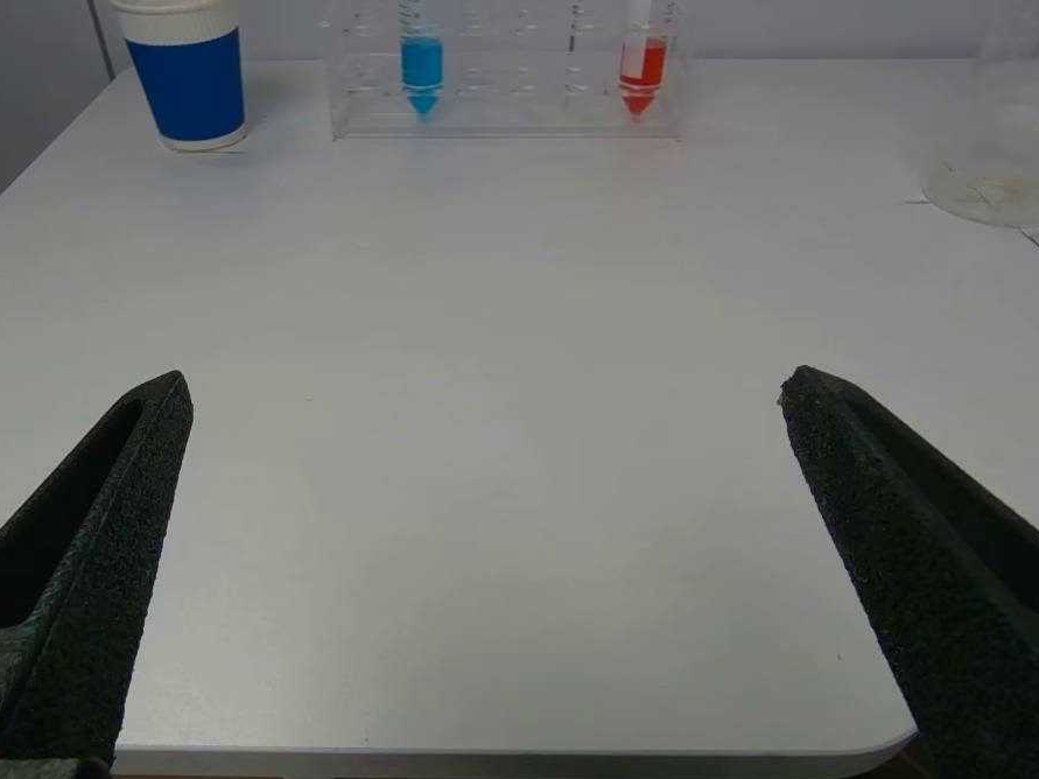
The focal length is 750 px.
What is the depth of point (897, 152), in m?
0.50
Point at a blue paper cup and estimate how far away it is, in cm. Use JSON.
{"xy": [167, 62], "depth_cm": 47.3}
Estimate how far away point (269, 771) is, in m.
0.22
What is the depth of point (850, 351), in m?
0.34
